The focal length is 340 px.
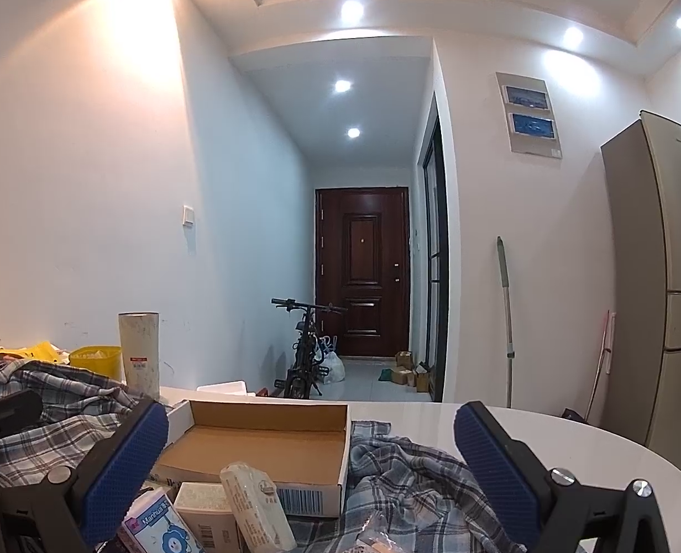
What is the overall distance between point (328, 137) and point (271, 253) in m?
1.502

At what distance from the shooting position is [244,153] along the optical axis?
83.01 inches

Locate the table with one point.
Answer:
(587, 460)

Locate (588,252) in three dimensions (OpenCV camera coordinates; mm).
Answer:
(1304, -153, 1431)

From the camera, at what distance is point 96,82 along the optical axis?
780 millimetres

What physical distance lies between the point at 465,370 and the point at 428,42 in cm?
183.5

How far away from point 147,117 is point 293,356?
2.690m

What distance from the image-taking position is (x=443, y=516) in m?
0.242

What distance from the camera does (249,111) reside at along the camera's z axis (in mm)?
2143

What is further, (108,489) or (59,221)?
(59,221)

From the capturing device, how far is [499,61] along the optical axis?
59.49 inches

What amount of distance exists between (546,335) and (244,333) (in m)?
1.798

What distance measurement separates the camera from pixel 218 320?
1.779 meters

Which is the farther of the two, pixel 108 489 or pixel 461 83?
pixel 461 83

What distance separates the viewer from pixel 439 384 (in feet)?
8.439

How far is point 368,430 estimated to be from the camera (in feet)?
1.559

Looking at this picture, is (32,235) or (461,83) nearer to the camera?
(32,235)

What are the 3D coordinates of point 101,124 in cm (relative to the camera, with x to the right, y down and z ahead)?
(-78.0, -53.7, 84.9)
